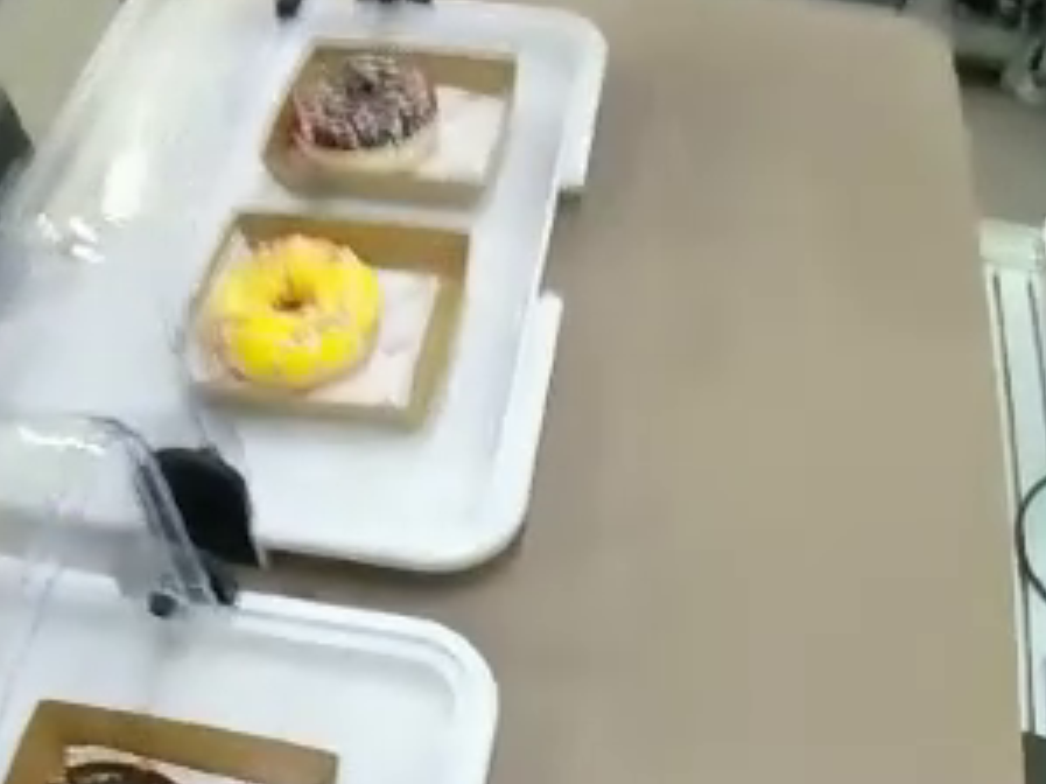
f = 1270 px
Question: How much jaw opening does the yellow donut require?
Options: 15 cm | 9 cm
Answer: 9 cm

Question: The yellow donut at (295, 302) and the brown box at (481, 75): distance?
Options: 15 cm | 24 cm
Answer: 24 cm

Question: Estimate how far from the lens the yellow donut is.
Options: 67 cm | 567 cm | 137 cm | 278 cm
Answer: 67 cm

